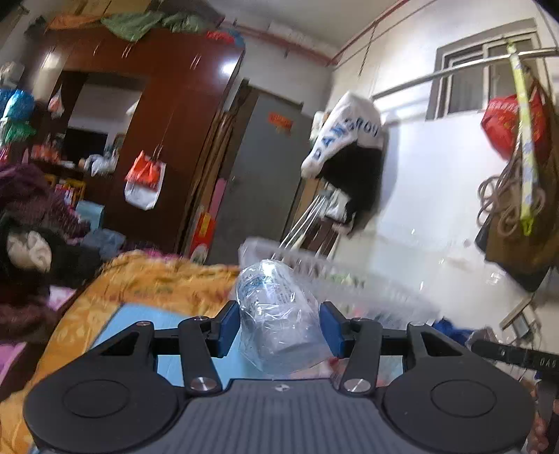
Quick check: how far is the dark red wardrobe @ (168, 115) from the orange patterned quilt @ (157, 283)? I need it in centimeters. 176
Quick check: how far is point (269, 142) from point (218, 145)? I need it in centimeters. 54
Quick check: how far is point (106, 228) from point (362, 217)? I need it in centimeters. 218
